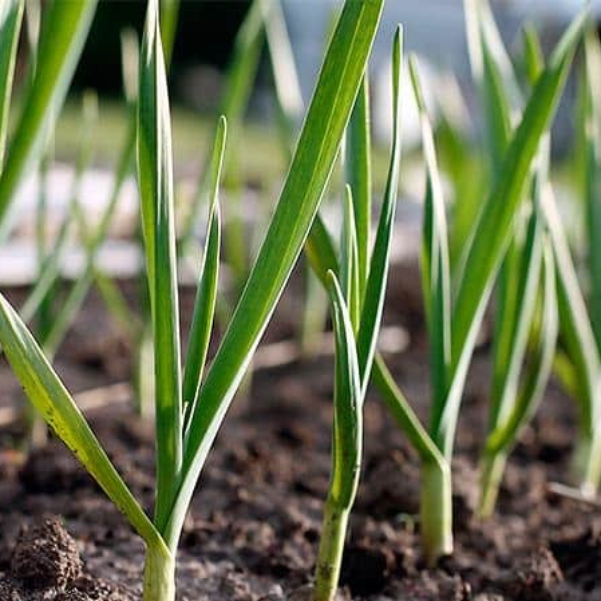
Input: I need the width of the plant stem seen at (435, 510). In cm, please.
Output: 1.2 cm
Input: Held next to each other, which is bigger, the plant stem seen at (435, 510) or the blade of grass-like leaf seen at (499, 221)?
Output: The blade of grass-like leaf
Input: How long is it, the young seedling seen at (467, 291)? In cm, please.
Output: 19.8 cm
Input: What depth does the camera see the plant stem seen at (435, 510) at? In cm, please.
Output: 66.6 cm
